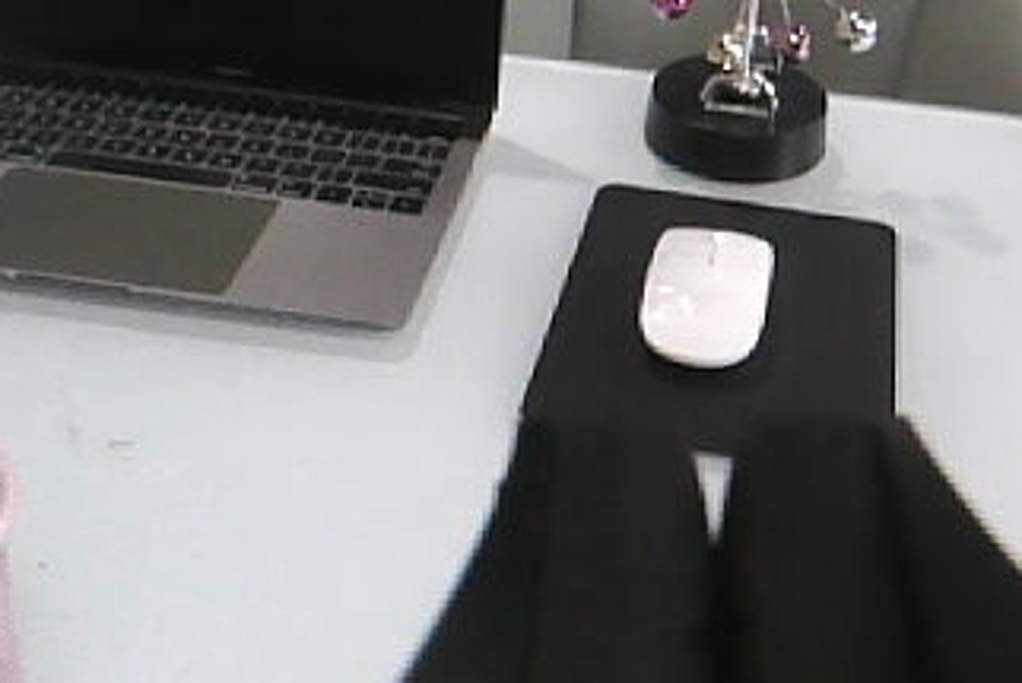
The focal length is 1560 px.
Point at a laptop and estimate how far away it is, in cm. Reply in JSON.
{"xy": [230, 81], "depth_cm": 89.0}
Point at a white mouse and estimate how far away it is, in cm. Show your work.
Location: (709, 277)
Endpoints: (646, 286), (765, 309)
Size in pixels = sqrt((765 - 646)^2 + (309 - 286)^2) = 121 px
Actual size ≈ 5.7 cm
Depth = focal length * actual size / size in pixels = 1560 * 5.7 / 121 = 73.5 cm
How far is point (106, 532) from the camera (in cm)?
59.5
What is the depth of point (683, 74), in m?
0.913
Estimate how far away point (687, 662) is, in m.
0.090
